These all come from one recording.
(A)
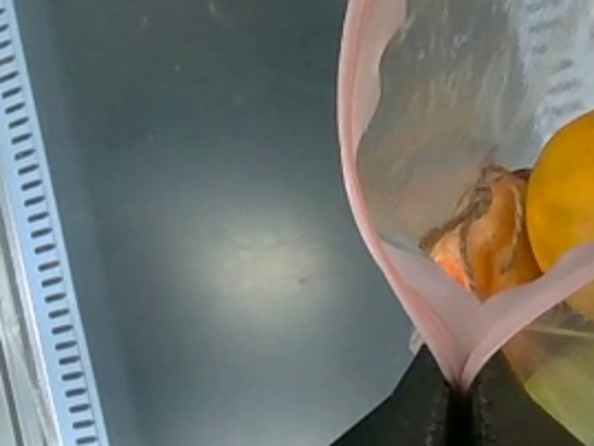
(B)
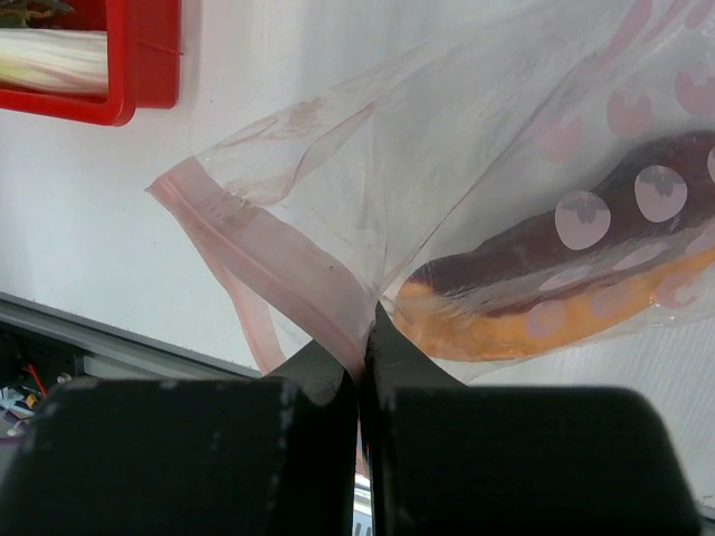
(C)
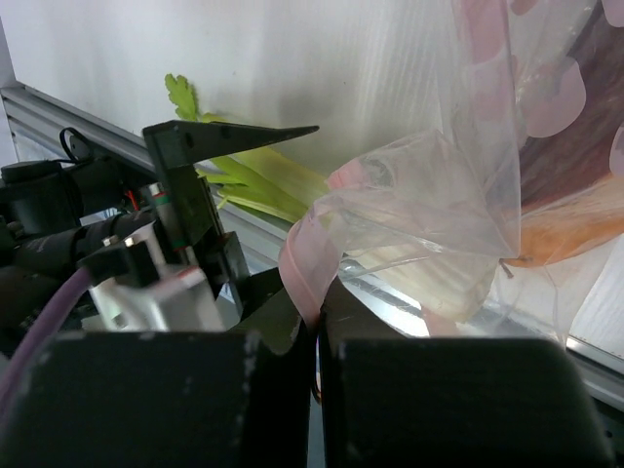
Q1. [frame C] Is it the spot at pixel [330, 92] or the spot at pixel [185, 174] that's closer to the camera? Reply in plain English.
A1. The spot at pixel [185, 174] is nearer.

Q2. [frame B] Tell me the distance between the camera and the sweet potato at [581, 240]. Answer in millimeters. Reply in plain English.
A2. I'd say 307 millimeters.

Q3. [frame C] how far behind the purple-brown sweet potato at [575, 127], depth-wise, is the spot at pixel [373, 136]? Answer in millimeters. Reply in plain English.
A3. Depth difference is 74 millimeters.

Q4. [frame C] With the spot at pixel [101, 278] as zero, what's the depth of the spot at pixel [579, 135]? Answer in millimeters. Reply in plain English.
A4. Roughly 52 millimeters farther from the camera.

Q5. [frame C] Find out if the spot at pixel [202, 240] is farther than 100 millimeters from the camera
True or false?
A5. true

